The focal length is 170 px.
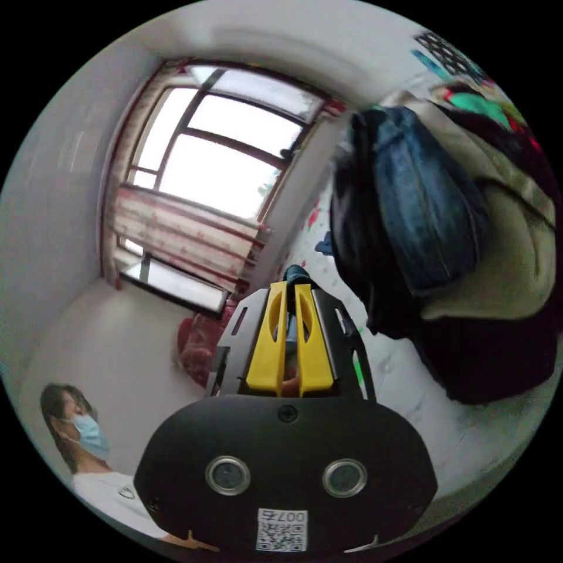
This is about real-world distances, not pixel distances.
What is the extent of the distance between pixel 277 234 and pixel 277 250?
0.766 ft

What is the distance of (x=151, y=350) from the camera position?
1.953m

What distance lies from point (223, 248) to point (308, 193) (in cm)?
143.3

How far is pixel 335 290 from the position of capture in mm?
1010

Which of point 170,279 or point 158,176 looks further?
point 170,279

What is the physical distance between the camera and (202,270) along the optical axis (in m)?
2.461

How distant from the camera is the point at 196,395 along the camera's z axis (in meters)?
1.886

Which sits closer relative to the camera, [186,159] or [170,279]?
[186,159]

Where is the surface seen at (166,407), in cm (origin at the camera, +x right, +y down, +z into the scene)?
(-155.5, 161.0, 152.5)

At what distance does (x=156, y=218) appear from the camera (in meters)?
1.922

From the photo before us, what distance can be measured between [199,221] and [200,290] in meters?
1.198

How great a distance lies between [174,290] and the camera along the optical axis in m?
2.359

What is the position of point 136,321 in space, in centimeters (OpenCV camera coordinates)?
(-245.7, 57.5, 209.6)

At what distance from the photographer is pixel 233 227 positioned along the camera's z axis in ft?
7.053

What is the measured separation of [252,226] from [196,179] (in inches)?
44.05

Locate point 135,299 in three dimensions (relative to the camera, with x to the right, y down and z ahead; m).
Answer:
(-2.732, 0.231, 2.320)

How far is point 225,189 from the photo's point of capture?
2021mm

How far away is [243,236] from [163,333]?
80.79 inches

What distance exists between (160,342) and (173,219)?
1.908m

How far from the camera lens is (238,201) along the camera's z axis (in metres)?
2.134
